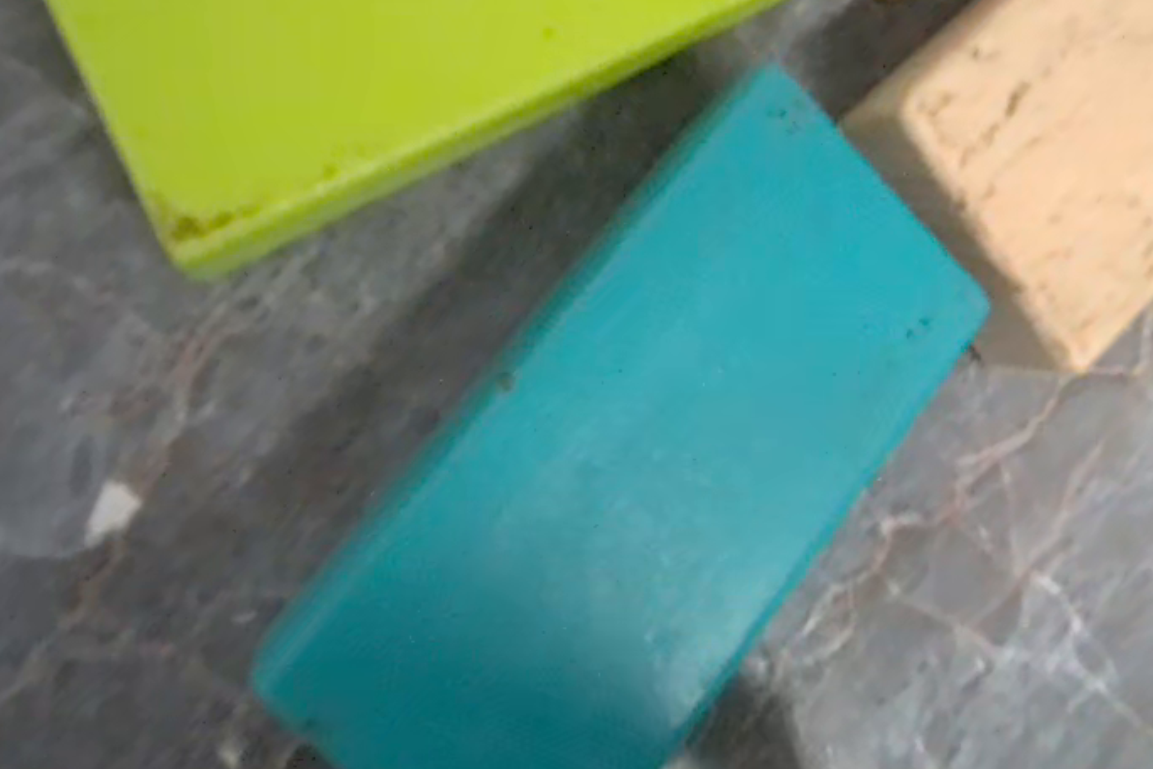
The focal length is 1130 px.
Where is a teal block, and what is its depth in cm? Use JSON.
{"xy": [526, 624], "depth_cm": 8.6}
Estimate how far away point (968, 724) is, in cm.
11.3
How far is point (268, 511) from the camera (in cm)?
9.3
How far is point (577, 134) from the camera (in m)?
0.103
